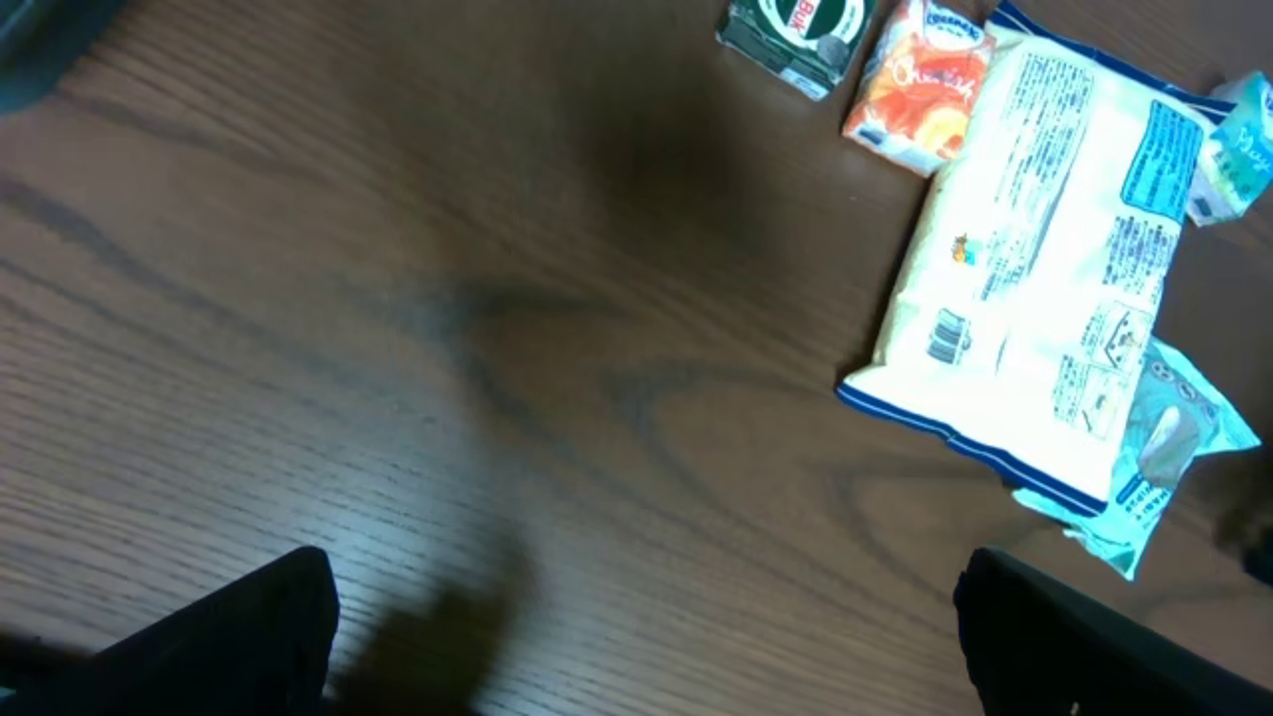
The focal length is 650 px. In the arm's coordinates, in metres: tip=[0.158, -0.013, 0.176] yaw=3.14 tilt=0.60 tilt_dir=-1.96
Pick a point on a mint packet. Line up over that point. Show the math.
Mint packet: pixel (1186, 424)
Spot straight below the gripper: (528, 475)
Gap right in the picture ≈ 0.336 m
Gap up in the picture ≈ 0.024 m
Picture right, in the arm's axes = (cos(yaw), sin(yaw)) = (cos(3.14), sin(3.14)) = (-1.000, 0.002)
Picture up, in the arm's axes = (-sin(yaw), cos(yaw)) = (-0.002, -1.000)
Move = gap right * picture right + gap up * picture up = 0.336 * (-1.000, 0.002) + 0.024 * (-0.002, -1.000) = (-0.336, -0.023) m
Goal = tip + move = (0.158, -0.013) + (-0.336, -0.023) = (-0.178, -0.036) m
Length of the move = sqrt((-0.336)^2 + (-0.023)^2) = 0.337 m
Lined up already (within 0.02 m)? 0.337 >= 0.02, so no
